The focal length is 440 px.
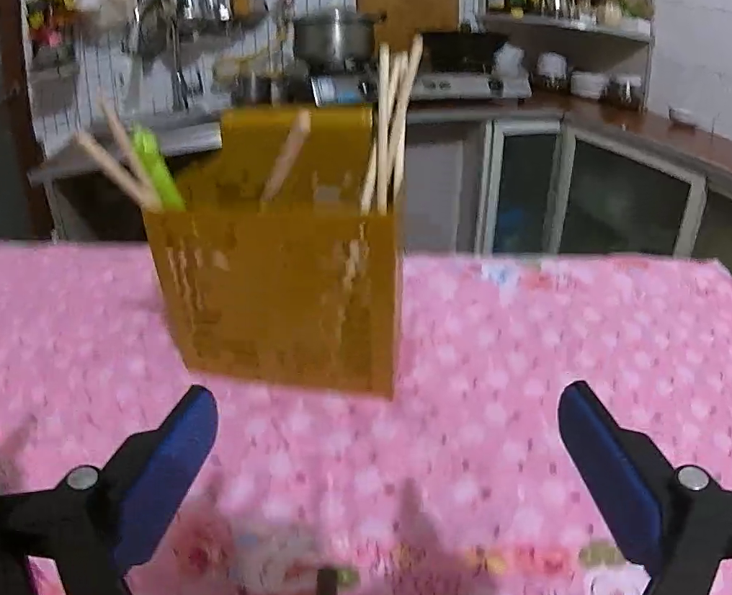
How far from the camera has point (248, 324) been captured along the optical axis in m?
0.27

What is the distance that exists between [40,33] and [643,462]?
1659 millimetres

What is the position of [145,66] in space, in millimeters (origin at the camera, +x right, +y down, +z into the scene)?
(-743, -745, 1196)

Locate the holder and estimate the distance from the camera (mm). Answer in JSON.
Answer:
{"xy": [277, 291], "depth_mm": 251}

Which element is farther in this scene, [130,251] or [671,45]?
[671,45]

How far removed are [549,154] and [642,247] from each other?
429 mm

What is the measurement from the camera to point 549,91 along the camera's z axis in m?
1.55

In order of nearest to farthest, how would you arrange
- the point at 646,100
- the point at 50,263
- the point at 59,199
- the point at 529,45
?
the point at 50,263 → the point at 59,199 → the point at 646,100 → the point at 529,45

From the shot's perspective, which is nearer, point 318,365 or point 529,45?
point 318,365

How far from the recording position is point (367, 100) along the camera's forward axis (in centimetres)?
105.5

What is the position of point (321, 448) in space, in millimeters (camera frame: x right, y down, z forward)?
(-26, 88, 249)

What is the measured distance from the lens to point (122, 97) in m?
1.17

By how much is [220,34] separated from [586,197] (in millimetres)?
1317

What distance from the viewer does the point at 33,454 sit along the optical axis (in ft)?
0.73

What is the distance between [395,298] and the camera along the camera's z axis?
0.24 metres

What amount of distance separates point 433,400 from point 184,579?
184 millimetres

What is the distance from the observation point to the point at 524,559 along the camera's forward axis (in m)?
0.18

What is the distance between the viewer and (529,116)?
46.84 inches
